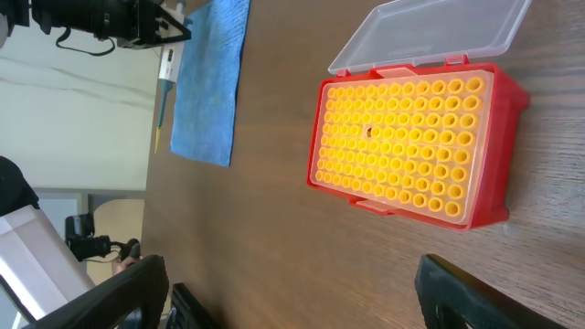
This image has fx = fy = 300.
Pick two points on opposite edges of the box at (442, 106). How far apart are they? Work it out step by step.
True size ≈ 13.0 cm
Edge pixels: (320, 86), (517, 119)
Size in pixels = √((517 − 320)² + (119 − 86)²) = 200 px
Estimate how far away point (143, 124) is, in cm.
153.1
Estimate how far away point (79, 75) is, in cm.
137.3
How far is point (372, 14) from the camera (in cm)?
27.2
